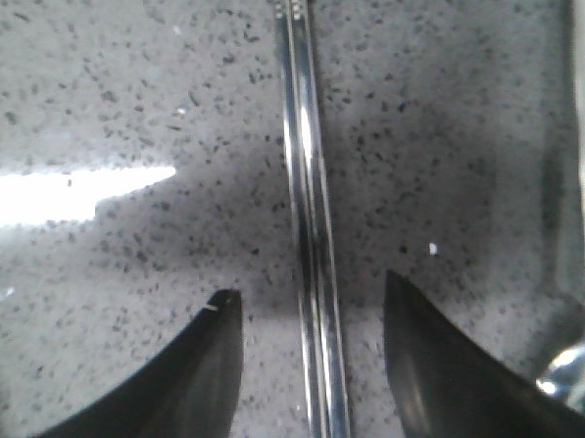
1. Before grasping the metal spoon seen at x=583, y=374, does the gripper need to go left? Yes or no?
No.
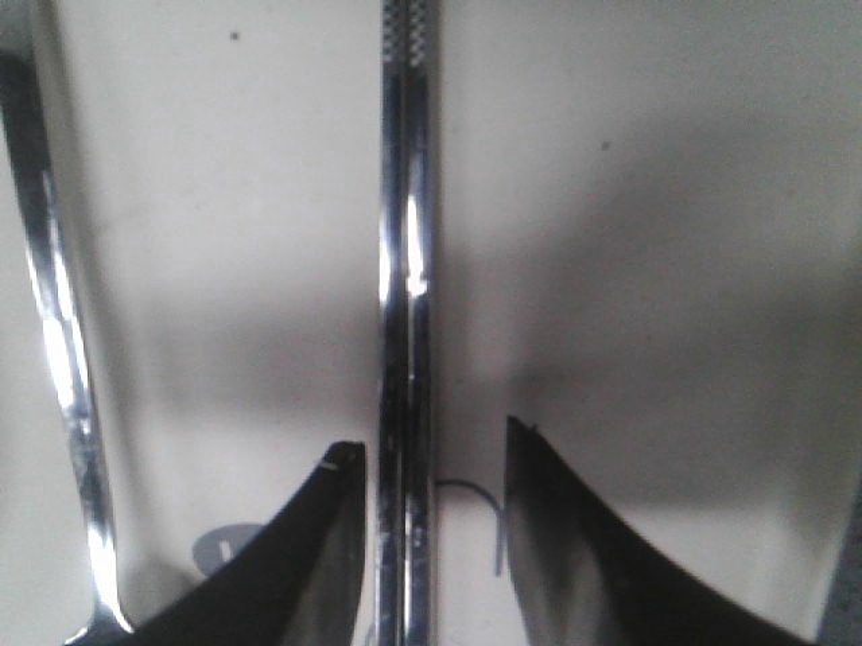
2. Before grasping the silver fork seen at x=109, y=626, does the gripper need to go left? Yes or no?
Yes.
